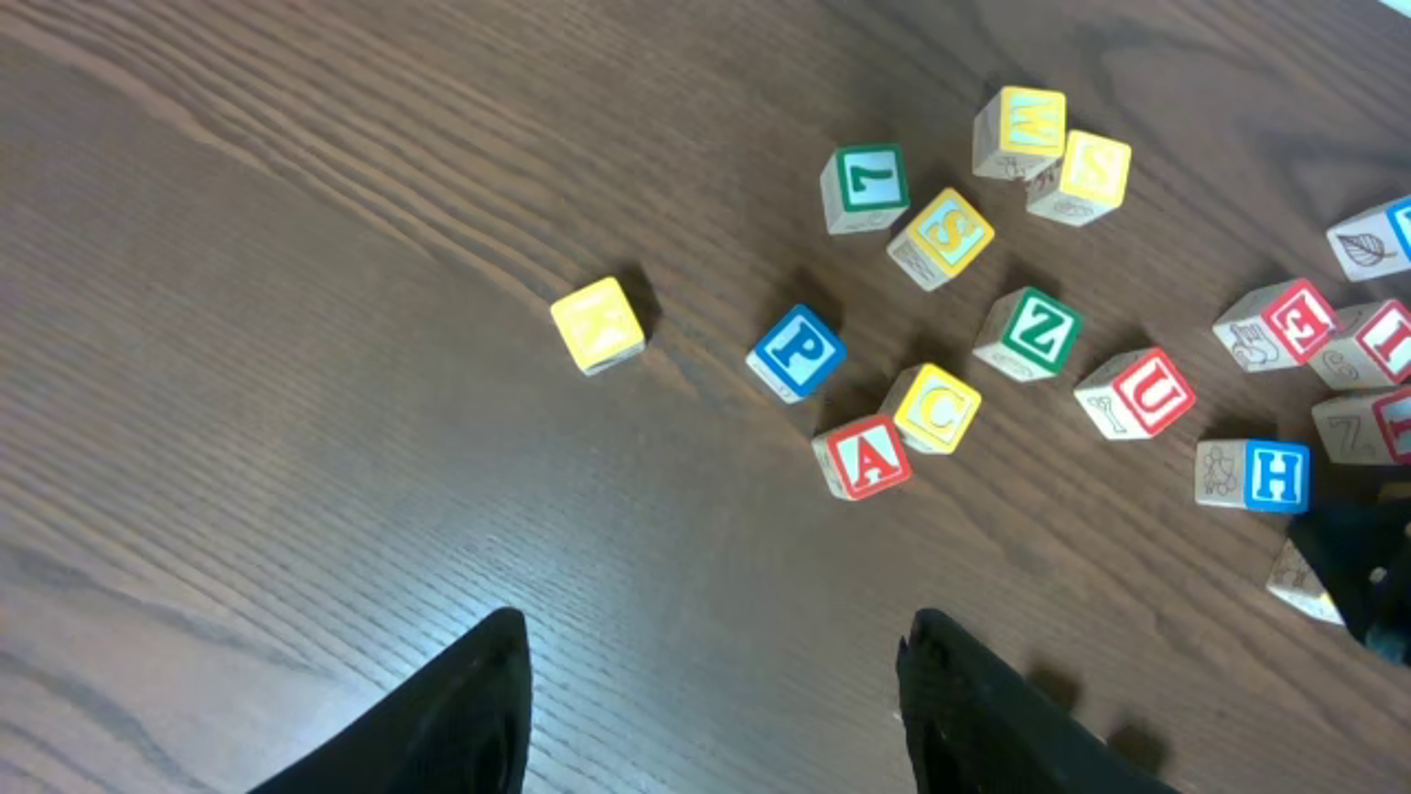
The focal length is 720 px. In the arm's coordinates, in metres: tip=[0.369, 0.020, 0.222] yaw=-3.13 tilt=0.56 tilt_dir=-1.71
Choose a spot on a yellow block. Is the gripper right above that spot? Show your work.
Yellow block: at (596, 318)
Where the gripper would land: (659, 522)
Gap right in the picture ~ -0.028 m
Gap up in the picture ~ 0.086 m
Picture right, in the arm's axes = (cos(yaw), sin(yaw)) = (cos(-3.13), sin(-3.13)) = (-1.000, -0.012)
Picture up, in the arm's axes = (-sin(yaw), cos(yaw)) = (0.012, -1.000)
Move = gap right * picture right + gap up * picture up = -0.028 * (-1.000, -0.012) + 0.086 * (0.012, -1.000) = (0.029, -0.086) m
Target = tip + move = (0.369, 0.020) + (0.029, -0.086) = (0.398, -0.066) m
Distance to move = sqrt(0.029**2 + (-0.086)**2) = 0.091 m
Lined up (within 0.02 m)? 0.091 >= 0.02, so no
